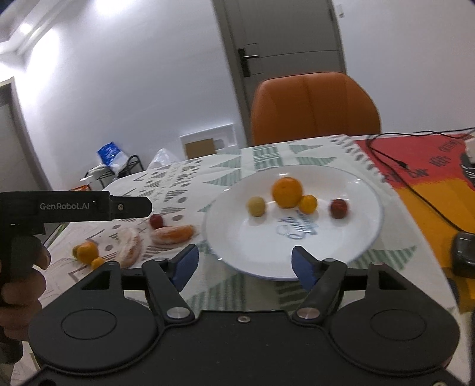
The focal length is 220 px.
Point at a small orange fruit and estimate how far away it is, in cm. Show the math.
Location: (308, 204)
Opposite edges: (308, 194), (308, 214)
Size in the image = 214 − 194 = 20 px
Physical size ≈ 2.4 cm
Distance = focal length × physical size / size in the image = 220 × 2.4 / 20 = 26.4 cm
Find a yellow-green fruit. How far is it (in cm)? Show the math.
Location: (256, 205)
Opposite edges: (256, 196), (256, 217)
Size in the image = 217 − 196 = 21 px
Physical size ≈ 2.7 cm
Distance = focal length × physical size / size in the image = 220 × 2.7 / 21 = 28.3 cm
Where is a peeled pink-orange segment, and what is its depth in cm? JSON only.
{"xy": [173, 234], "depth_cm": 28.7}
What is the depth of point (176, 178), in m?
0.486
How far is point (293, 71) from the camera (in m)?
1.437
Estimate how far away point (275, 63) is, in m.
1.419
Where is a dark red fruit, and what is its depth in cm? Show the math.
Location: (338, 208)
Opposite edges: (338, 198), (338, 219)
Size in the image = 219 − 198 = 21 px
Physical size ≈ 2.5 cm
Distance = focal length × physical size / size in the image = 220 × 2.5 / 21 = 26.2 cm
